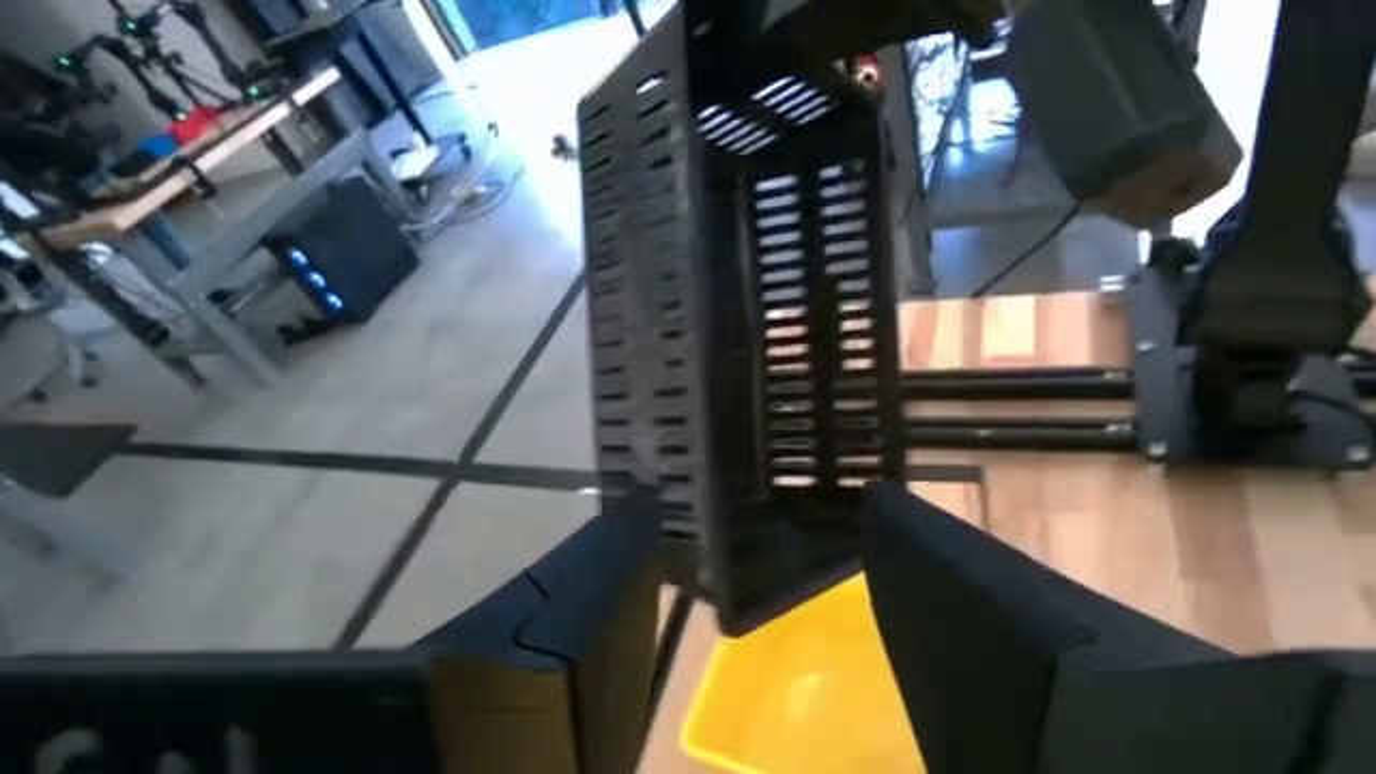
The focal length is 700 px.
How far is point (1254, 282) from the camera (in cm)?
39.7
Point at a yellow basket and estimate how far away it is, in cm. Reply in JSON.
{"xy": [796, 712], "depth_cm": 43.1}
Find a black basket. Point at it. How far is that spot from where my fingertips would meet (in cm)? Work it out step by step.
Where the fingertips would meet: at (759, 515), depth ≈ 11.0 cm
Black basket: at (742, 312), depth ≈ 25.6 cm
Forward = object depth - fingertip depth = 25.6 - 11.0 = 14.6 cm
Right of the fingertips ≈ 0.7 cm
Down from the fingertips ≈ -4.9 cm
Straight-line distance = √(forward² + right² + down²) = √(14.6² + 0.7² + (-4.9)²) = 15.4 cm
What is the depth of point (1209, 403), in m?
0.488
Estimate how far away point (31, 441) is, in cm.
344.9
